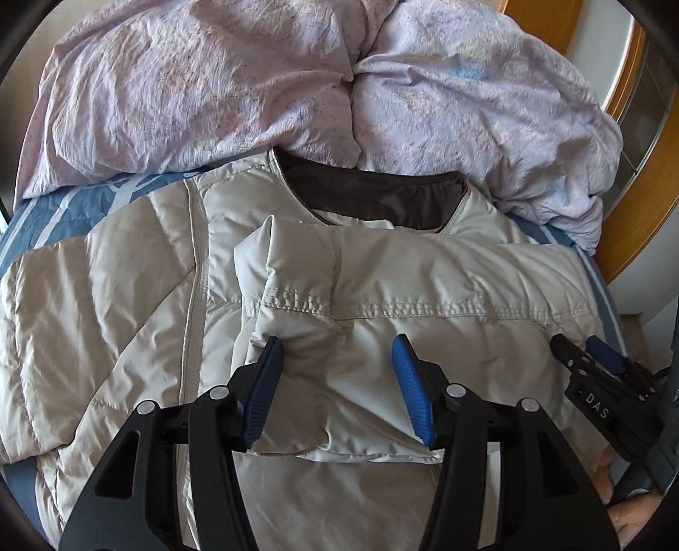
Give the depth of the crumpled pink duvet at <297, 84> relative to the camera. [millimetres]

Approx. 211 millimetres

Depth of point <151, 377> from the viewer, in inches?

Approx. 4.6 inches

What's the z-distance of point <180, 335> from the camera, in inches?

Approx. 5.4 inches

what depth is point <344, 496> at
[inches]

Approx. 3.7 inches

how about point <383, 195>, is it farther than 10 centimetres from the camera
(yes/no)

Yes

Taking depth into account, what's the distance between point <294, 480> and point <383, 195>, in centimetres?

Approx. 25.2 centimetres

